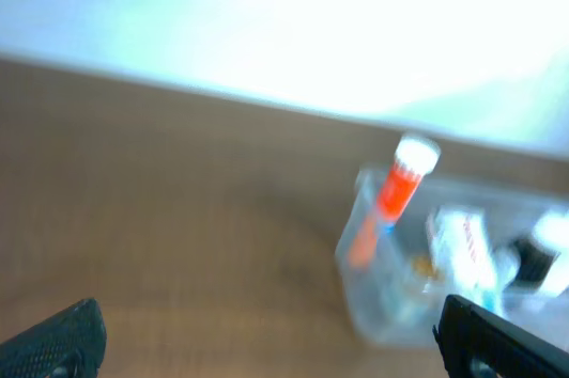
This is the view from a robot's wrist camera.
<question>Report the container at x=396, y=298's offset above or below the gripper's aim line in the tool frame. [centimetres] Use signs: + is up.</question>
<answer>-11.2</answer>
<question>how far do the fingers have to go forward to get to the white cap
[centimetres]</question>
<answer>20.6</answer>
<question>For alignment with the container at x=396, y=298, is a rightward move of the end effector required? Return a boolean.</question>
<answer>true</answer>
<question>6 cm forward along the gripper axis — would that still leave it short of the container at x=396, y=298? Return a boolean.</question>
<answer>true</answer>
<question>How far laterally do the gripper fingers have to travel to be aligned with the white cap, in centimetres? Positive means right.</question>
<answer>12.0</answer>
